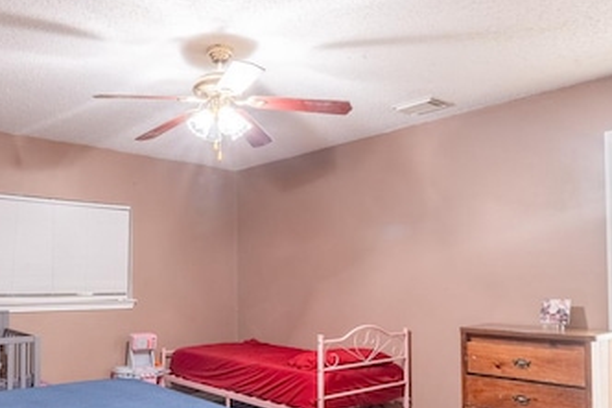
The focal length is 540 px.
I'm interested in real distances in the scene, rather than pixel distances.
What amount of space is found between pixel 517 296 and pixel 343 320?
1386mm

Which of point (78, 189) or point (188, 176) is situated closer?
point (78, 189)

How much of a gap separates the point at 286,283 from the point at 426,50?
2651 millimetres

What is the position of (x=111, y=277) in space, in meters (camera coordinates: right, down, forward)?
(-1.69, 0.63, 4.46)

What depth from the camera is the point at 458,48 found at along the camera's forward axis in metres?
3.01

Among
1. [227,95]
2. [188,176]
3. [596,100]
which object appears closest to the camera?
[227,95]

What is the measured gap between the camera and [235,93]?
2.65 meters

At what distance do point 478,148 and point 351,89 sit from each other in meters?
1.08

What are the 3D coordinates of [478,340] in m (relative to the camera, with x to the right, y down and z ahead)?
(1.00, 0.83, 3.40)

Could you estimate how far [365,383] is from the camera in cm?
381

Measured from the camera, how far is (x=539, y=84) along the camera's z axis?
11.9ft

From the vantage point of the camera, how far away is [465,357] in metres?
3.44

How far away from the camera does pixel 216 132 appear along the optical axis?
282 centimetres

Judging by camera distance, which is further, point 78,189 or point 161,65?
point 78,189

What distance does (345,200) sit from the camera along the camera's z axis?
4.70 m

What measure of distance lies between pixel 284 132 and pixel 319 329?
1.72 m

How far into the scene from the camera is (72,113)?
360 cm

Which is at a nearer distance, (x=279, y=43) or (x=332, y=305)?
(x=279, y=43)

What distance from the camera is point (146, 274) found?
4718 millimetres

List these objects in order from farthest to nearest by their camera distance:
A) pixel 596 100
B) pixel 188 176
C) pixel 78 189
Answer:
1. pixel 188 176
2. pixel 78 189
3. pixel 596 100

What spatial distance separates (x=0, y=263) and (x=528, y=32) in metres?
3.66

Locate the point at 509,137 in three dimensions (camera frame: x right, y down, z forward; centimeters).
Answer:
(127, -40, 390)

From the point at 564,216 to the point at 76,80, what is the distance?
300cm
